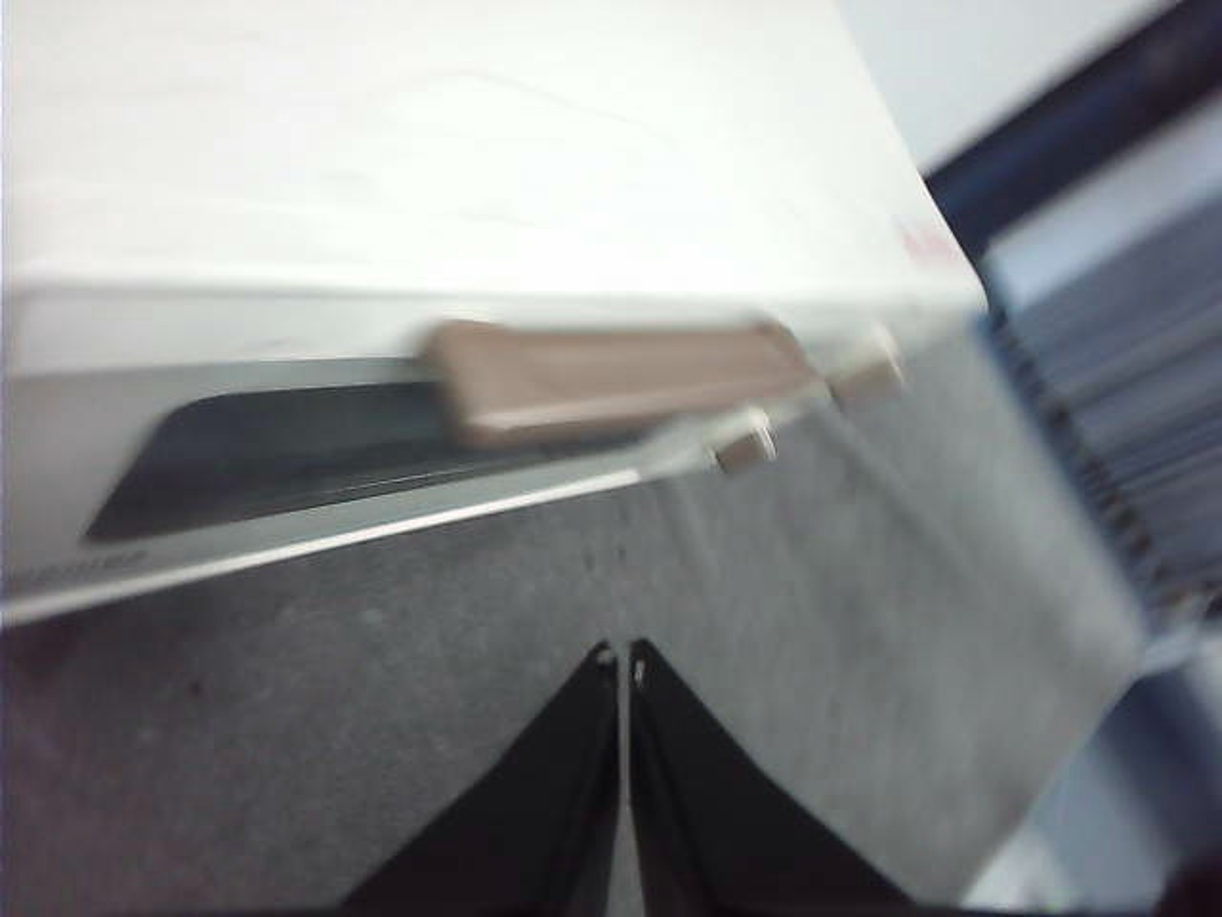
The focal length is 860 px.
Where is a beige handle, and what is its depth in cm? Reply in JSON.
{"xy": [613, 377], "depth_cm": 20.9}
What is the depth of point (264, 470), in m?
0.232
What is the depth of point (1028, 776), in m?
0.621
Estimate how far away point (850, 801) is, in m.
0.489
